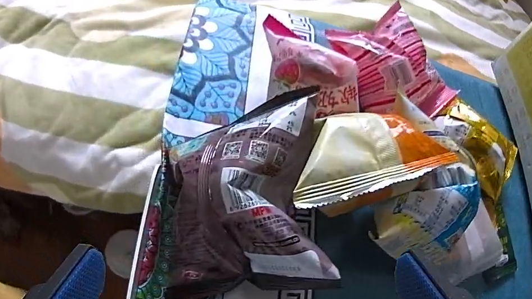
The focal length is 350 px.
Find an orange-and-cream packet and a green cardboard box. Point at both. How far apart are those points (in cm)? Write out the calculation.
Orange-and-cream packet: at (365, 158), depth ≈ 18.3 cm
Green cardboard box: at (528, 61), depth ≈ 31.5 cm
Gap in the image plane ≈ 30.3 cm
Depth gap = 31.5 - 18.3 = 13.2 cm
Total distance = √(gap in the image plane² + depth gap²) = √(30.3² + 13.2²) = 33.1 cm
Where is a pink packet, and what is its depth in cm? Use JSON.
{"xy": [300, 64], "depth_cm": 26.0}
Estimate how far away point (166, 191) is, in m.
0.210
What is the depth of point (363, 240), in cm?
25.9
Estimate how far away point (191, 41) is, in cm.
31.2
